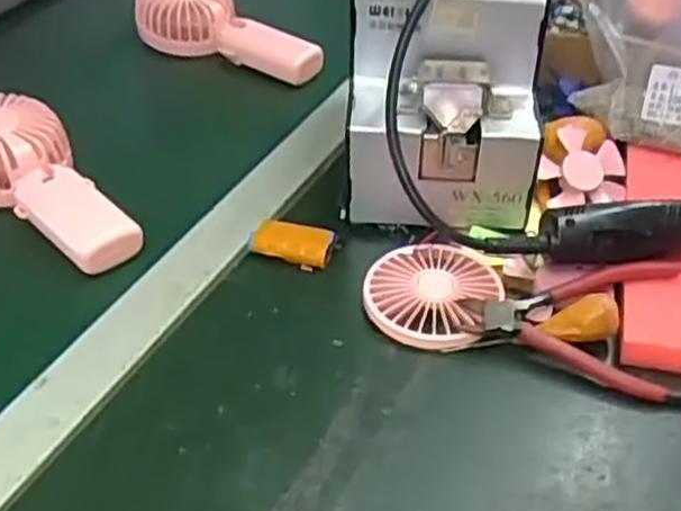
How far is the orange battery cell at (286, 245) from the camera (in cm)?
52.9
